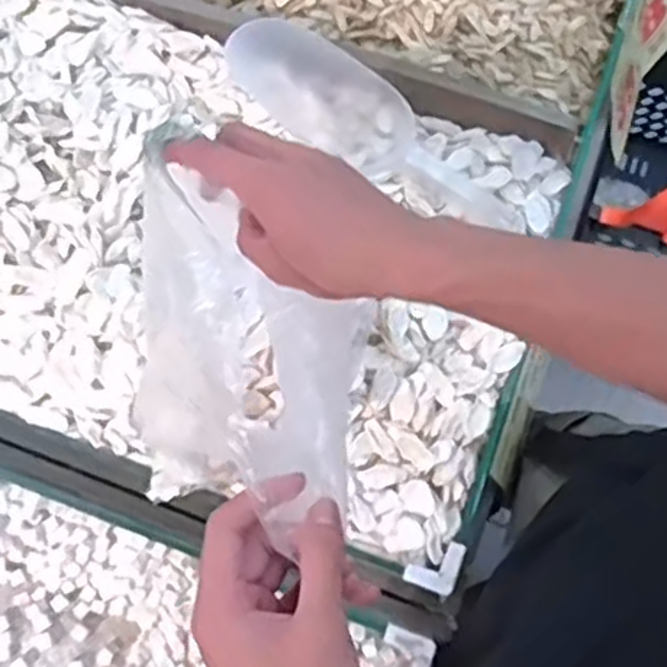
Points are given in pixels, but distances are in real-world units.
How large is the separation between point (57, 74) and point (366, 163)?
11.68 inches

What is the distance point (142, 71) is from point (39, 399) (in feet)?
1.039

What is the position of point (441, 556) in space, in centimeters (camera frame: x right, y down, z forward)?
(8.9, 18.0, 69.9)

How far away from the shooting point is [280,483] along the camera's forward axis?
1.393ft

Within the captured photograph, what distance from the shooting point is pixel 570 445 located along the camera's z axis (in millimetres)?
725

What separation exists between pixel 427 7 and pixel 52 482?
21.93 inches

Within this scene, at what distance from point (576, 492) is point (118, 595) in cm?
39.6

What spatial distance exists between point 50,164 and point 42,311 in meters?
0.130

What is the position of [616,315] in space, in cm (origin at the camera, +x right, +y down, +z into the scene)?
(13.9, -0.9, 40.6)

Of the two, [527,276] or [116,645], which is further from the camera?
[116,645]

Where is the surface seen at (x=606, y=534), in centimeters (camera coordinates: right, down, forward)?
(15.4, 11.2, 47.5)

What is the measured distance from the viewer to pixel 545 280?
41.7 cm

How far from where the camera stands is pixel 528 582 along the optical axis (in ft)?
1.740

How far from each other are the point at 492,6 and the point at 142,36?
1.121 feet

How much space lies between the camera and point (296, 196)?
444mm

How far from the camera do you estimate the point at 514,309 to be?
430mm

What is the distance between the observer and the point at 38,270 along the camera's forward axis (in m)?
0.714

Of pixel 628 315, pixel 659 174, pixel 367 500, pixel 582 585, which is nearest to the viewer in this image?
pixel 628 315

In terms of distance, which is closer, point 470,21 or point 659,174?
point 470,21

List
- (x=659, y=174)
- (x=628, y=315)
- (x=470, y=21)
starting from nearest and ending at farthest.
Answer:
(x=628, y=315)
(x=470, y=21)
(x=659, y=174)

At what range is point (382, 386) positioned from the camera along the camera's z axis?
71.0 centimetres

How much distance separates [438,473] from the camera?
0.712 m

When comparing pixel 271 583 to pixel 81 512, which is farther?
pixel 81 512
